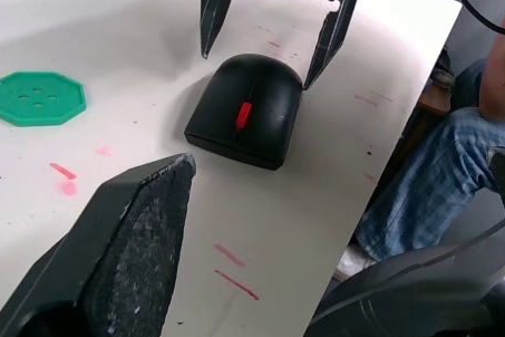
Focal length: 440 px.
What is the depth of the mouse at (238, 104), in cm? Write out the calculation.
True size ≈ 5.6 cm
Edges: (203, 93), (295, 122)
Size in pixels = √((295 − 203)² + (122 − 93)²) = 96 px
Distance from the camera = focal length × true size / size in pixels = 440 × 5.6 / 96 = 25.7 cm
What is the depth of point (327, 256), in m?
0.214
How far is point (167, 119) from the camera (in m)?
0.263
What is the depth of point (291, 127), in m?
0.264
